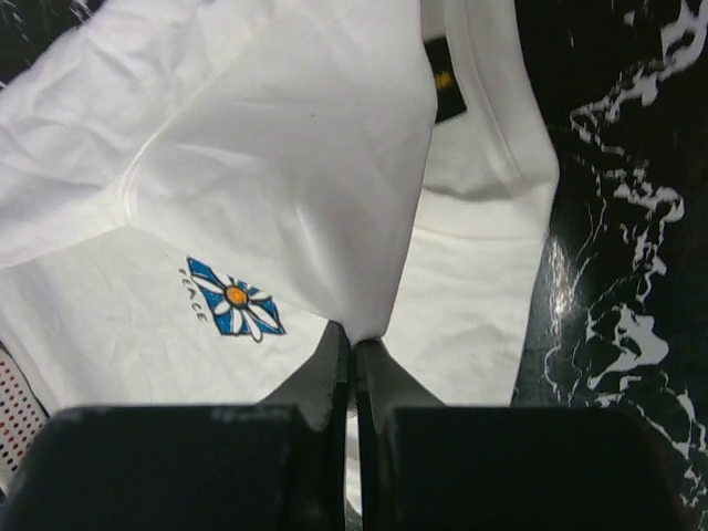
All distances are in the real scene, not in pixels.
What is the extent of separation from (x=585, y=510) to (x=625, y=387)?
10.46 inches

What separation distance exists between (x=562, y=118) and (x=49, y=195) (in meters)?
0.33

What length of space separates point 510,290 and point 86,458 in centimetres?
24.3

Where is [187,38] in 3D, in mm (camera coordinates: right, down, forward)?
(-96, -131, 241)

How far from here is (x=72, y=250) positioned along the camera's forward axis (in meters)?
0.40

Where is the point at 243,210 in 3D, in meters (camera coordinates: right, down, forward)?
(-0.055, -0.029, 0.209)

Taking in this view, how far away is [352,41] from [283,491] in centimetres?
21.1

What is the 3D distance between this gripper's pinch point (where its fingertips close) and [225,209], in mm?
104

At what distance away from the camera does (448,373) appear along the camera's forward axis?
0.29 m

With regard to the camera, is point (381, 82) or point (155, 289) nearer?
point (381, 82)

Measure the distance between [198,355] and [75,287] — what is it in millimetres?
152

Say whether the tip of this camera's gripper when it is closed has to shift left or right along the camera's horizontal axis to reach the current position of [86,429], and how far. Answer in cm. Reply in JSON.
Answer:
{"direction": "left", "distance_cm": 1.9}

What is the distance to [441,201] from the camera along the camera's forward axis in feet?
0.79

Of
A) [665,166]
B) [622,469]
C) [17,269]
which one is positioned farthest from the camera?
[17,269]

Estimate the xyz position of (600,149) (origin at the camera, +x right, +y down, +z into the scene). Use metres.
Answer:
(0.115, -0.057, 0.205)

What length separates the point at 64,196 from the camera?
0.972 ft

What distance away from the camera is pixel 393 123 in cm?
19.7

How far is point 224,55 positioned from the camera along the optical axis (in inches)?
9.26

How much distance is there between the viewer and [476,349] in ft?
0.89

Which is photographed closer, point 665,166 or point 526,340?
point 665,166

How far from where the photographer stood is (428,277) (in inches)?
10.36

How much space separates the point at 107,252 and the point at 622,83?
0.39 meters

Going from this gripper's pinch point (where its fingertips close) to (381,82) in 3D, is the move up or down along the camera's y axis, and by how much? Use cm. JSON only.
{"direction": "up", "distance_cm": 10.7}

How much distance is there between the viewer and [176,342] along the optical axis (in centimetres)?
40.1

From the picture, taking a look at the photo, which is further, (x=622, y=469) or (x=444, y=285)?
(x=444, y=285)

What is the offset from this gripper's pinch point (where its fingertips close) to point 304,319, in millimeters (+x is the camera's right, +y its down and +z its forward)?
(-38, 17, 171)

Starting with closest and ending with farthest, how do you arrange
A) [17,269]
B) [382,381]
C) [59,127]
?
[382,381]
[59,127]
[17,269]
